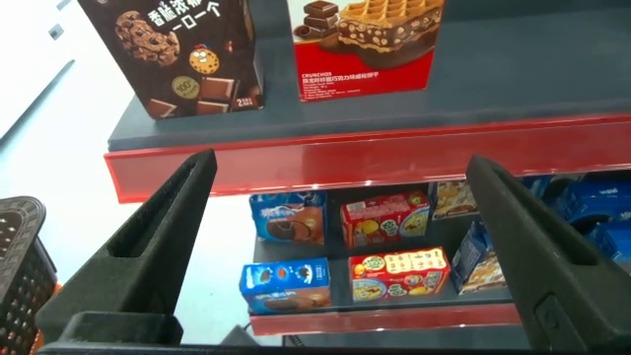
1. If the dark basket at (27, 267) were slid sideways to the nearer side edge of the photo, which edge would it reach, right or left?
left
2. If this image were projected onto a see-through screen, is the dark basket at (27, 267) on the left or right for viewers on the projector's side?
left
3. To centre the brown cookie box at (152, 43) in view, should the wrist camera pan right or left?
left
